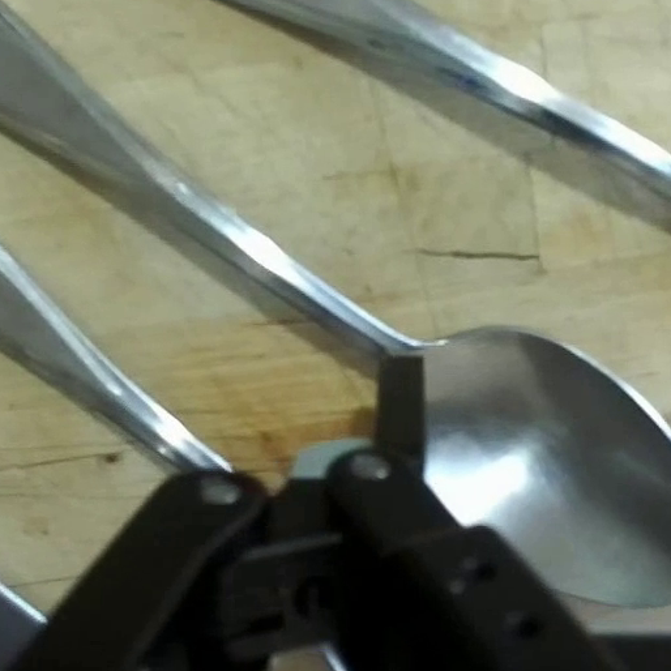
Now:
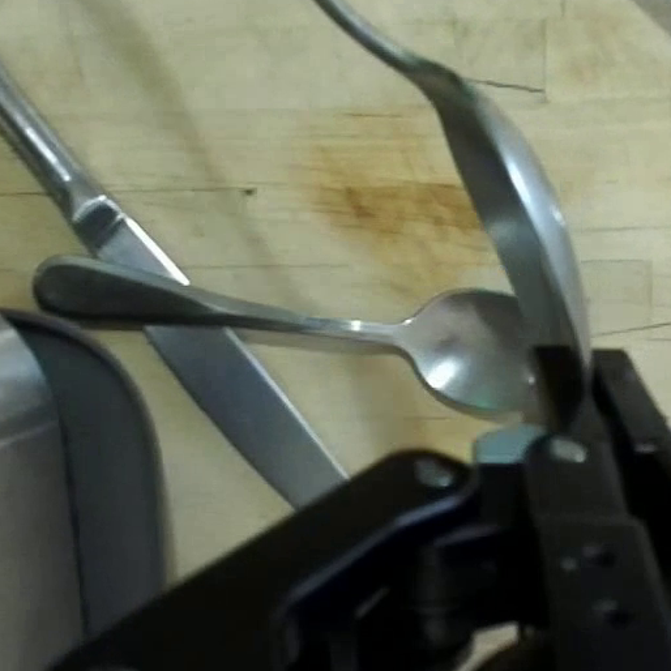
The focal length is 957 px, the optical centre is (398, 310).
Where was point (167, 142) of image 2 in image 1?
out of view
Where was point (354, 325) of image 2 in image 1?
hidden
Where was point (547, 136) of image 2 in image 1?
[551, 321]
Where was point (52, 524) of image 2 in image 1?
out of view
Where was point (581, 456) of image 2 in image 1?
on the gripper
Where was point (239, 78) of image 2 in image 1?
[72, 290]
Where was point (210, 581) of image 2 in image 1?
on the gripper
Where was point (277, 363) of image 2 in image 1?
out of view
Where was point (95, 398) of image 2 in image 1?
out of view
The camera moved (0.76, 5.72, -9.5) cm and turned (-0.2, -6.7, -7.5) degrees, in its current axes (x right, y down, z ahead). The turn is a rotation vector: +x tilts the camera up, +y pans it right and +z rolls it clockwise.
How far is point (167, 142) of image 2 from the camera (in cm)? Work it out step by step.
In image 1: out of view, so can't triangulate
Depth ≈ 28.7 cm
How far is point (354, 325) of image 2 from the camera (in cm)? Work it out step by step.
In image 1: hidden, so can't triangulate
Depth ≈ 28.6 cm
